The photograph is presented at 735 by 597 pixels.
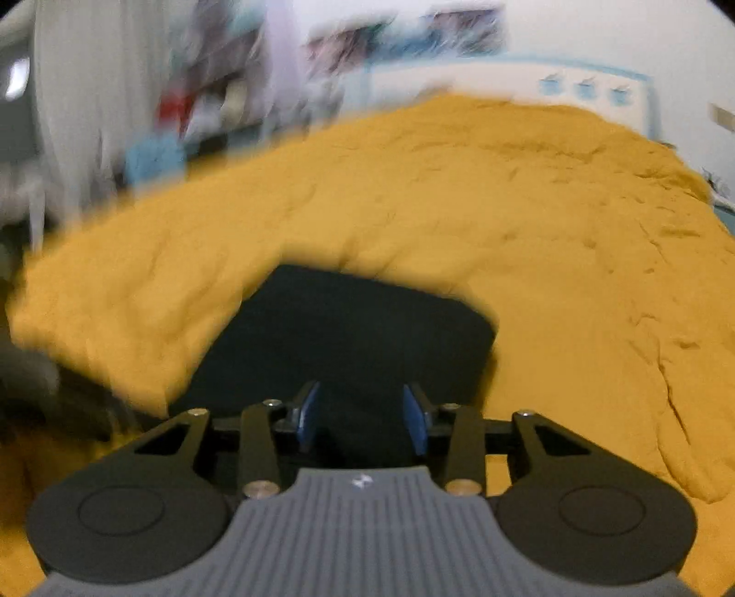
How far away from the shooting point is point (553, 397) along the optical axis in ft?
0.69

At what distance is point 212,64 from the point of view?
2.02 metres

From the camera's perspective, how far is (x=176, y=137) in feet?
5.55

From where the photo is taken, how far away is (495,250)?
1.311 feet

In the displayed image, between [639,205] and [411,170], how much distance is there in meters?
0.55

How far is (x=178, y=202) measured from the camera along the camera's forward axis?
0.73 meters

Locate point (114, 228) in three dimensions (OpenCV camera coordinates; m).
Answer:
(-0.627, -0.208, 0.699)

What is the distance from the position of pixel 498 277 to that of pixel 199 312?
0.33 metres

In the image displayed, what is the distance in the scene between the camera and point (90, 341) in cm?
32.6

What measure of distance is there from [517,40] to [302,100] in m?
1.26

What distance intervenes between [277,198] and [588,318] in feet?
2.03

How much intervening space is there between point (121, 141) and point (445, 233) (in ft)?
10.00

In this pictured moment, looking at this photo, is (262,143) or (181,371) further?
(262,143)

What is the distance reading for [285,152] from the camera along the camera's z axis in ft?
3.24

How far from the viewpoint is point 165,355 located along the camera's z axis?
302 millimetres

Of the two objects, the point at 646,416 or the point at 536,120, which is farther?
the point at 536,120

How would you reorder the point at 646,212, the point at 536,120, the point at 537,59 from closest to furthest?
the point at 646,212
the point at 536,120
the point at 537,59

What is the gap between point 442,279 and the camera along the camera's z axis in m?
0.35

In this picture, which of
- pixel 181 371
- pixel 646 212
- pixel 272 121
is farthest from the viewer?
pixel 272 121

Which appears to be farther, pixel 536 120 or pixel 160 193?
pixel 536 120

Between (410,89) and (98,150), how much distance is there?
2472 mm

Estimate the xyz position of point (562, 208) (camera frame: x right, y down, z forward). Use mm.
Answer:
(359, -181, 525)

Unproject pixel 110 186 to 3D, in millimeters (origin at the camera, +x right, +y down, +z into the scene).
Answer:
(-1810, -890, 1894)
